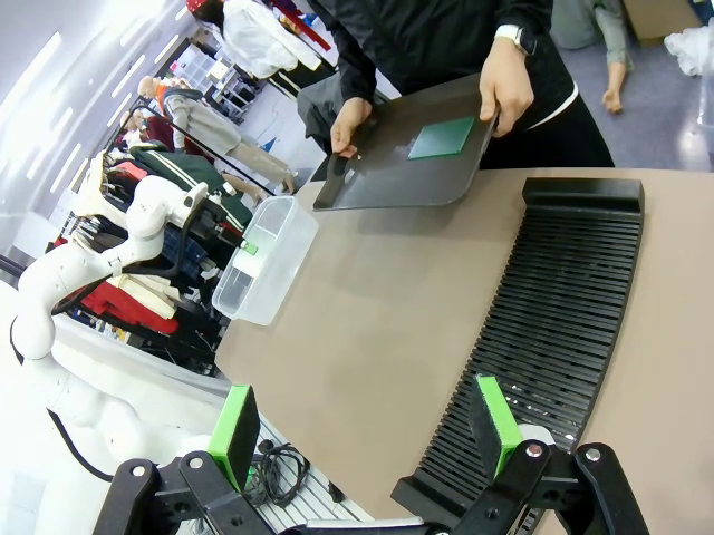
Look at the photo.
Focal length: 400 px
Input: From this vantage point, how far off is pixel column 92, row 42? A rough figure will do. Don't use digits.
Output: Three thousand three hundred fifty-five millimetres.
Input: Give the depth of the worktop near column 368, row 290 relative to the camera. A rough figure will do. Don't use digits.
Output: Seven hundred sixty-one millimetres.
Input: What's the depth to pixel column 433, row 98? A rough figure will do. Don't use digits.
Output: Seven hundred three millimetres.
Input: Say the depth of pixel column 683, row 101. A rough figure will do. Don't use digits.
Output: One thousand two hundred forty-six millimetres.
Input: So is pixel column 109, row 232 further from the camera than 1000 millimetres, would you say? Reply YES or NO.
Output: YES.
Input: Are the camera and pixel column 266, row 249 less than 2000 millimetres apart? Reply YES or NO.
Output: YES.
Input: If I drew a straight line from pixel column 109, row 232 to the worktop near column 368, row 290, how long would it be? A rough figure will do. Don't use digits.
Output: One thousand six hundred seventy-one millimetres.
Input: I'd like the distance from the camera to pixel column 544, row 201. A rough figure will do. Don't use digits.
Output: Five hundred nineteen millimetres.
